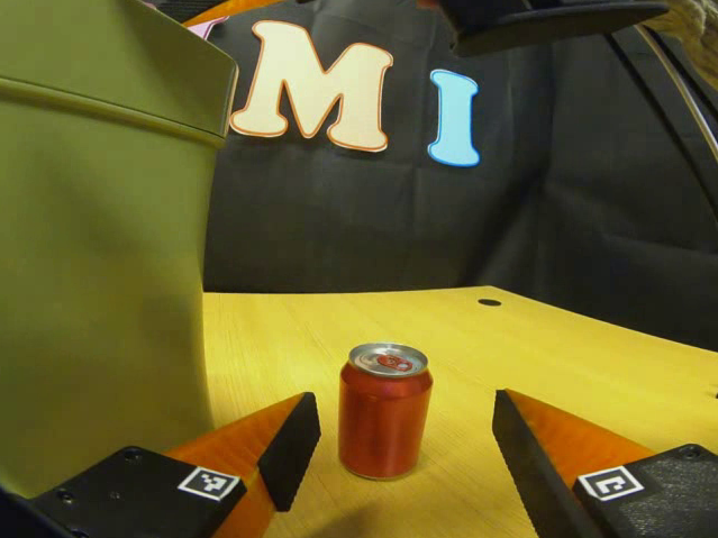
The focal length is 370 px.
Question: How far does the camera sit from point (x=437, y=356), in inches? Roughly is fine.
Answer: 20 in.

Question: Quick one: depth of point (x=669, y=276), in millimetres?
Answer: 666 mm.

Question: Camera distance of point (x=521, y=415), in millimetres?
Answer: 115 mm.

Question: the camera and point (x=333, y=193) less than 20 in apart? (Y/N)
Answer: N.

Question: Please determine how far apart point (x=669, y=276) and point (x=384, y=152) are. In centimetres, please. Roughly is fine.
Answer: 81 cm.

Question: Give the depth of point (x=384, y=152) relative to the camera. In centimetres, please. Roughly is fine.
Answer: 75 cm.

